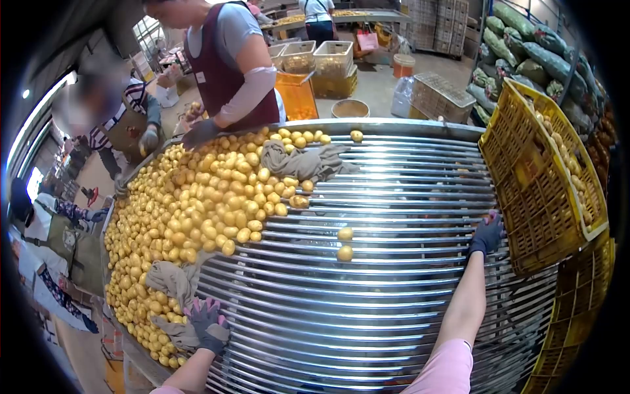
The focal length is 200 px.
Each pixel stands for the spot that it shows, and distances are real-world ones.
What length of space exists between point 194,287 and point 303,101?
4.512 feet

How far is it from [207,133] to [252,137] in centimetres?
17.4

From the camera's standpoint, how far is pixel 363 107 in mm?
1538

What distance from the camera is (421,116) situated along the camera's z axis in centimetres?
163.4

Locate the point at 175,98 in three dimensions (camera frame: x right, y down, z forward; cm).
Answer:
(-253.3, -169.2, 274.6)

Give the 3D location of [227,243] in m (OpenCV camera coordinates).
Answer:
(-0.247, 0.145, 0.520)

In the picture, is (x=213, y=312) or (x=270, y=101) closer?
(x=213, y=312)

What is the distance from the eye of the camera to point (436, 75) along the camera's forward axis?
1349 millimetres

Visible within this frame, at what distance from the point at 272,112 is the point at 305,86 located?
2.134ft

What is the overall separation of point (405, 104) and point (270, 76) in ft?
5.390

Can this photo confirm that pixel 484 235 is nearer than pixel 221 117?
Yes

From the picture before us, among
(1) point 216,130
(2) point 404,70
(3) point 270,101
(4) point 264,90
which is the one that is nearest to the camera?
(4) point 264,90

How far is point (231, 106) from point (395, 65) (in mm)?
2628

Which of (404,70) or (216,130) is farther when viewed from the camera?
(404,70)

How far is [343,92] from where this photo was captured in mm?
2083

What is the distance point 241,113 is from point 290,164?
0.844 ft

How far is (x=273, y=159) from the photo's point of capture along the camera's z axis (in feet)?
1.986

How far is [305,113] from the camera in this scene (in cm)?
158.8

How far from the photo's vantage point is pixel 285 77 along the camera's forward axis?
1.374m

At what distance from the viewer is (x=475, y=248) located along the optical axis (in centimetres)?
37.0

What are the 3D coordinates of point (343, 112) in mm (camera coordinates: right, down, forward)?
(227, -628, 1520)

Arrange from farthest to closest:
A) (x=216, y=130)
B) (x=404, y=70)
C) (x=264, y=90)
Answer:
(x=404, y=70), (x=216, y=130), (x=264, y=90)

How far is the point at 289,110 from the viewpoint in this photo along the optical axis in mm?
1558
